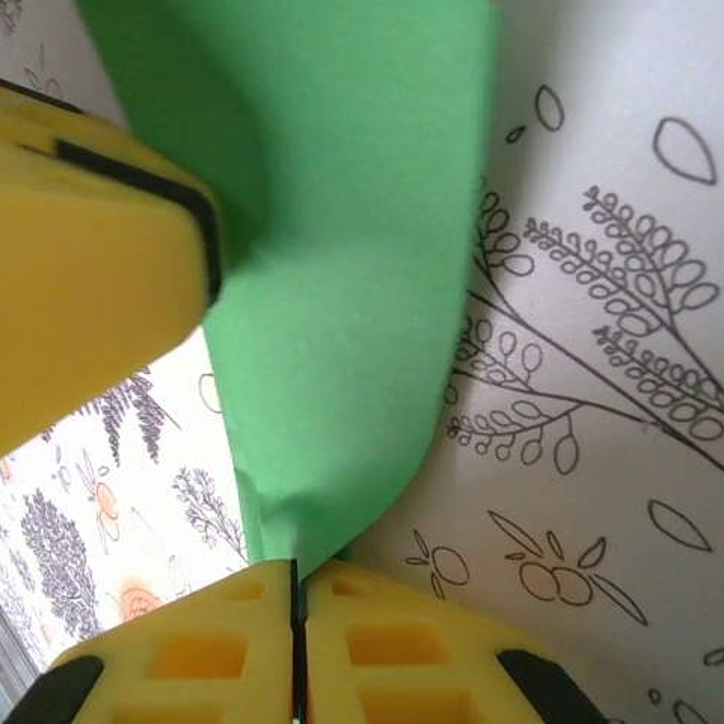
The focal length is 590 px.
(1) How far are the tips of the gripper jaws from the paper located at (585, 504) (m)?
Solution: Right now, the paper located at (585, 504) is 0.046 meters from the gripper tips.
